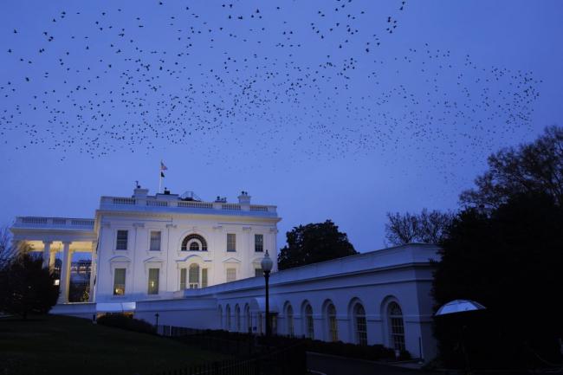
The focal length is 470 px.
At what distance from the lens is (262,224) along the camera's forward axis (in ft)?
202

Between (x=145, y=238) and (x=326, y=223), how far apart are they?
26264 millimetres

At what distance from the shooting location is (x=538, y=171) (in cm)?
3806

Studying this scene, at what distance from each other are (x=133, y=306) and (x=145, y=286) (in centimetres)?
819

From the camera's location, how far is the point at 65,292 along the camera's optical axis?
200ft

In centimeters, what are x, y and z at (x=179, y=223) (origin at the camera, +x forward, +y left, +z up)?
(5825, 1251, -447)

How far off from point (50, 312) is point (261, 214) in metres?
26.7

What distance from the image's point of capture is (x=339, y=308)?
84.4 feet

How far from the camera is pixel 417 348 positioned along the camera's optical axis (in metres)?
19.8

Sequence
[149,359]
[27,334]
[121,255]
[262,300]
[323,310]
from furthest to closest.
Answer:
1. [121,255]
2. [262,300]
3. [323,310]
4. [27,334]
5. [149,359]

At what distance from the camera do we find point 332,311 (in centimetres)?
2703

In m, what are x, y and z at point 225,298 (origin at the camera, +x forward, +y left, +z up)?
(44.69, 5.27, -10.46)

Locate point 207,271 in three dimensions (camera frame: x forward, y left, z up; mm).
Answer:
(58000, 9065, -10285)

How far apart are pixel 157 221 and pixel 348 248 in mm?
26894

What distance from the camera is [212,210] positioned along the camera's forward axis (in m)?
60.3

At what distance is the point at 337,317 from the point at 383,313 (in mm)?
4028

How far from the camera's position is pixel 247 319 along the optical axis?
39.0m

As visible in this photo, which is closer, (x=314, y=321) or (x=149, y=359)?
(x=149, y=359)

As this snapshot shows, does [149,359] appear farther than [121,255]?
No

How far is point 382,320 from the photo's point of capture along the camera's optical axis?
874 inches

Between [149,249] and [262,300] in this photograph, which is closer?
[262,300]

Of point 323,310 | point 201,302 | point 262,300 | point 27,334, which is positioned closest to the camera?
point 27,334

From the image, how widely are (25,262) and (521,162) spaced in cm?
4188
